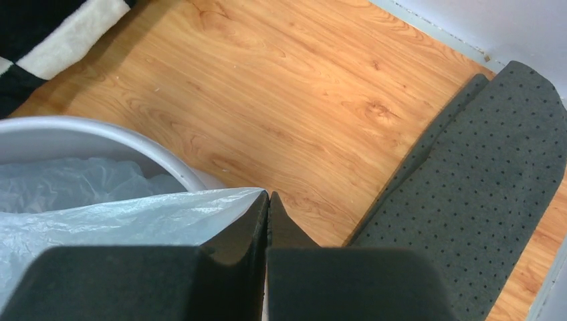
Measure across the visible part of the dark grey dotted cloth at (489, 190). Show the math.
True span ≈ 21.3 cm
Opposite edges: (418, 141), (537, 223)
Span in pixels = √((537 − 418)² + (223 − 141)²) = 145 px
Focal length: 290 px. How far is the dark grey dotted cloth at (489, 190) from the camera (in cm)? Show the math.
Depth = focal length × true span / span in pixels = 290 × 21.3 / 145 = 42.6 cm
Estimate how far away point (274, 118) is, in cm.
44.9
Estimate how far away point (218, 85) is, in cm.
44.8
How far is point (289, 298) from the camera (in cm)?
3.0
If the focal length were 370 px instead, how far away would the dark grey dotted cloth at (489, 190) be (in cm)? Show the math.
Depth = focal length × true span / span in pixels = 370 × 21.3 / 145 = 54.4 cm
